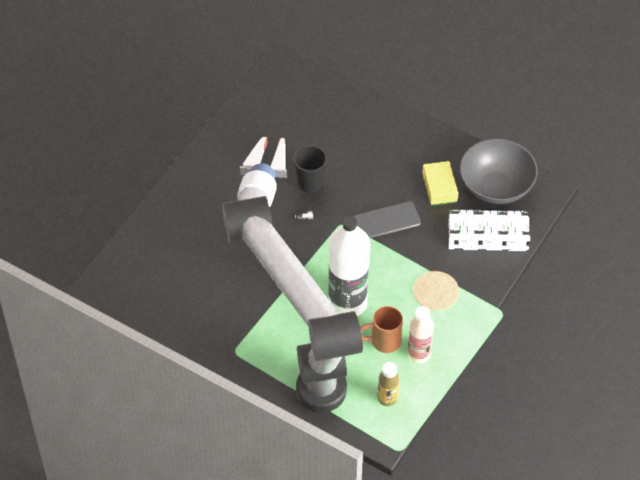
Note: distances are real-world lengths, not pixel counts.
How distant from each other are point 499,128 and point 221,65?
84.9 cm

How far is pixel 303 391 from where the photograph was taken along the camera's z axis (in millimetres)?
3834

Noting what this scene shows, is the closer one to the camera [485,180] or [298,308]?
[298,308]

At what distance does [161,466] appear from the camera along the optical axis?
3.969 metres

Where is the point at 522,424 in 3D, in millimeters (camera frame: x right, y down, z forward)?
(522, 476, 4545)

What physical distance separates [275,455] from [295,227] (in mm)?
717

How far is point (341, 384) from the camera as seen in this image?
3.845m

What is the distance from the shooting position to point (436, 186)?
4.158m

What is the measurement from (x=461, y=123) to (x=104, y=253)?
1.428 meters

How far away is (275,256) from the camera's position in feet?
11.759

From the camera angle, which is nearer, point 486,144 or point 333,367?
point 333,367

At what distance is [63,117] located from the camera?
5131mm

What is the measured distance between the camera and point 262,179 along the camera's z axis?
374.9 centimetres

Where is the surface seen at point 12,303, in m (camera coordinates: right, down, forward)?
(-0.655, 0.135, 3.756)

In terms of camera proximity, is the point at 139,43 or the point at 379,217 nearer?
the point at 379,217

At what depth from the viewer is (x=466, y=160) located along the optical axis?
4191mm

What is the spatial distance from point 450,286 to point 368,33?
1.492 meters
